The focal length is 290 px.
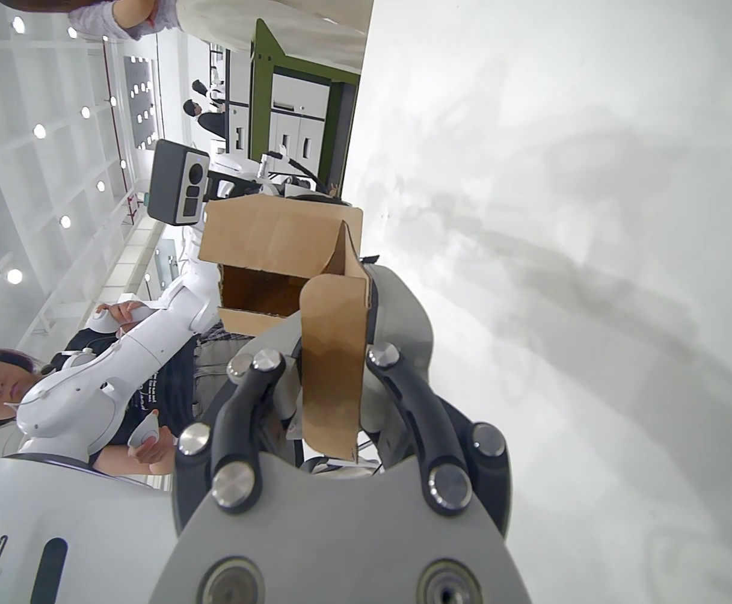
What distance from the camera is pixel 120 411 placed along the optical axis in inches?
18.92

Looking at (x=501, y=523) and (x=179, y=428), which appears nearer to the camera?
(x=501, y=523)

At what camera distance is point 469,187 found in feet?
0.95

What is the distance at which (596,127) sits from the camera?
0.18 metres

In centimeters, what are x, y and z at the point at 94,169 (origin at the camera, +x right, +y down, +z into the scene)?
(-490.8, -236.1, 458.7)

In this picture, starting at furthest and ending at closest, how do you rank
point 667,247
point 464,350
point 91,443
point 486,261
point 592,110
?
point 91,443
point 464,350
point 486,261
point 592,110
point 667,247

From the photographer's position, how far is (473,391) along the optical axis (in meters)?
0.32

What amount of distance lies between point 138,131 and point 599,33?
7216 mm

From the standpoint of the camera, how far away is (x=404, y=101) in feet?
1.23

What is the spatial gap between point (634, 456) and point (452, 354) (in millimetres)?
184

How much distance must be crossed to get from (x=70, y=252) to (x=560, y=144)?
21.190 feet

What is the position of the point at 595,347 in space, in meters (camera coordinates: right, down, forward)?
(0.160, 0.032, 0.198)

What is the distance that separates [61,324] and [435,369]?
5822 mm

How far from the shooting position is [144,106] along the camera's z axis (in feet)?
15.49

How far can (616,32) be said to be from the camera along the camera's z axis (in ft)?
0.51

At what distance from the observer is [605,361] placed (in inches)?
7.61

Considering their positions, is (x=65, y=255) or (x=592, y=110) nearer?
(x=592, y=110)

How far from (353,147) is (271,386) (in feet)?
1.87

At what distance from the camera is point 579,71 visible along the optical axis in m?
0.18

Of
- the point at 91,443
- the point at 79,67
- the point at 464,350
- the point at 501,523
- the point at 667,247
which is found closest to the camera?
the point at 501,523

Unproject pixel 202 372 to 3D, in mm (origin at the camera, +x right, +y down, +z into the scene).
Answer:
(-420, 178, 727)

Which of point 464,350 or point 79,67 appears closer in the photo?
point 464,350

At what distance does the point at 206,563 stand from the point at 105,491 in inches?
18.45
